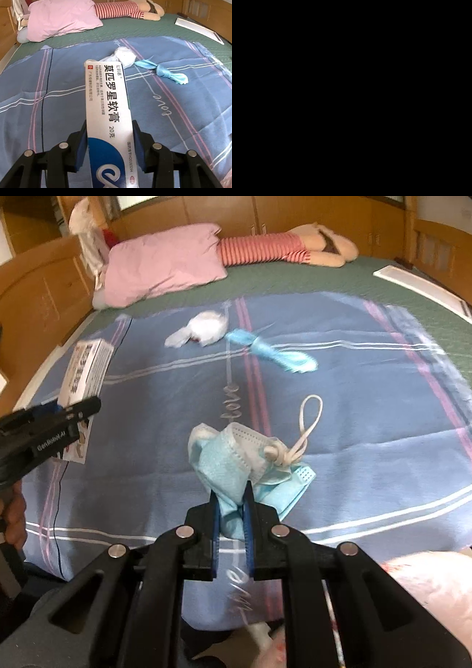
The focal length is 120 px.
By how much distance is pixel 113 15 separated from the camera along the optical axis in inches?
32.06

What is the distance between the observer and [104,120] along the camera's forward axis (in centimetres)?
10.2

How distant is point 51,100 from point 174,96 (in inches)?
12.76

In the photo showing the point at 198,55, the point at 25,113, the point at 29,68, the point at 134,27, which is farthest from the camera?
the point at 134,27

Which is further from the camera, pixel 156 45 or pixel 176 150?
pixel 156 45

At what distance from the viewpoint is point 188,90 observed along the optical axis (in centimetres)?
31.0

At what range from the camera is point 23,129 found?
0.712 ft

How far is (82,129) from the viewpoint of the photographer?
9.8 cm

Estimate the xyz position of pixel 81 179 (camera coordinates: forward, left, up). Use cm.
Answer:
(16.6, 5.9, -14.9)

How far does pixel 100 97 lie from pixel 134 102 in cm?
18.7

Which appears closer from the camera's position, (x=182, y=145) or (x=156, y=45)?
(x=182, y=145)

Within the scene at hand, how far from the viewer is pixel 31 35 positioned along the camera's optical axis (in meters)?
0.54

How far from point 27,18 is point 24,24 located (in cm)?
5.6

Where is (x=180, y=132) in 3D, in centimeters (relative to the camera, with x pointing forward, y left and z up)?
(22.7, -14.0, -8.5)

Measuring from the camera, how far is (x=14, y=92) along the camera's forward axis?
0.29 metres

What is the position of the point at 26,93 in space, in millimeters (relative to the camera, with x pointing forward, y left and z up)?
(282, 260, 1)

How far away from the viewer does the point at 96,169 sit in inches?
3.26

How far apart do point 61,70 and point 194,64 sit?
0.50m

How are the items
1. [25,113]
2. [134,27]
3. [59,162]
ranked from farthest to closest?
[134,27] > [25,113] > [59,162]

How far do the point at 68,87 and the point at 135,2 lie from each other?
0.99m

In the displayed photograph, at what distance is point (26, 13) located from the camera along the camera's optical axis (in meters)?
0.61

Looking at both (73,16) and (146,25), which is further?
(146,25)

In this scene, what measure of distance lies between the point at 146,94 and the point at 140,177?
7.73 inches
